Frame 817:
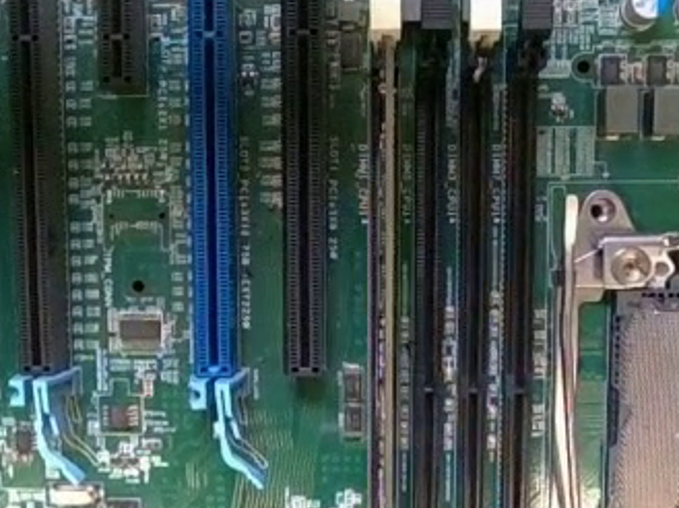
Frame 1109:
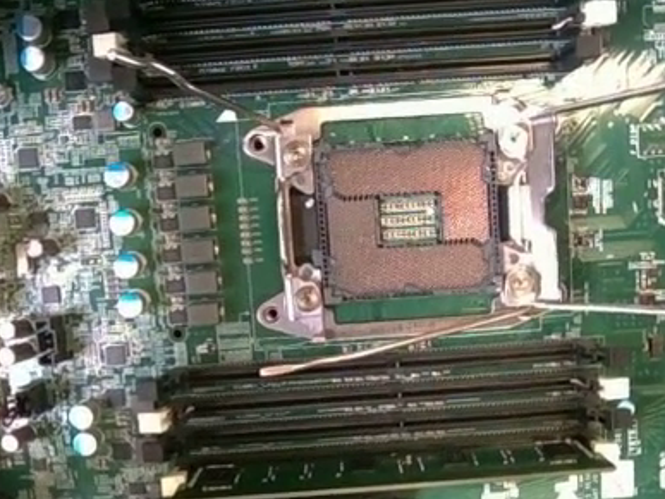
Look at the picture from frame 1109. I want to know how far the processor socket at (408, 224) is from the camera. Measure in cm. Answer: 22.4
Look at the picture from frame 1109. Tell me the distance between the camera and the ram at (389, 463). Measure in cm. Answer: 21.3
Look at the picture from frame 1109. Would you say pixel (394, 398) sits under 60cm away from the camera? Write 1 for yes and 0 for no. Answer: 1
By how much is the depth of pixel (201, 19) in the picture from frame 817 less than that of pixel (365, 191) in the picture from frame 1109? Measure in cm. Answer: 4.1
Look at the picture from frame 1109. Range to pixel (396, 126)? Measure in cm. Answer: 22.4
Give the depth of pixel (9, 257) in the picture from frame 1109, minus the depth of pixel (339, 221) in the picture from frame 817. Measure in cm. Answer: 3.6
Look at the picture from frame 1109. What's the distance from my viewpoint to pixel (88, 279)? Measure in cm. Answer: 22.6
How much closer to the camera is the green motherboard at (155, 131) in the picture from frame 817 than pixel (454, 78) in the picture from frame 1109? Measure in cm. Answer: 3.3
